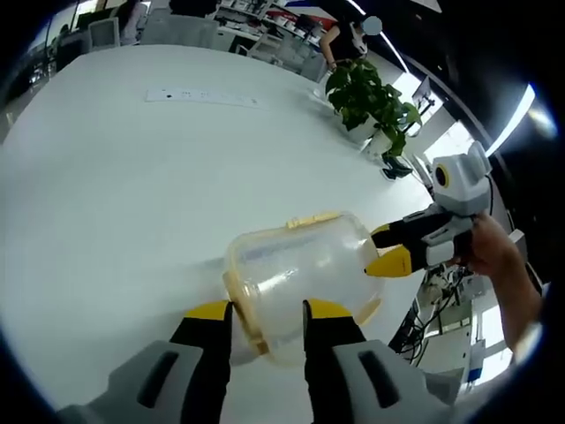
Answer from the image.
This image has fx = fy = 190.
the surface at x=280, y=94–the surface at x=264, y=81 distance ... 3 inches.
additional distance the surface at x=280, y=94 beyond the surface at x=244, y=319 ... 16 inches.
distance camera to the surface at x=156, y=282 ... 6 inches.
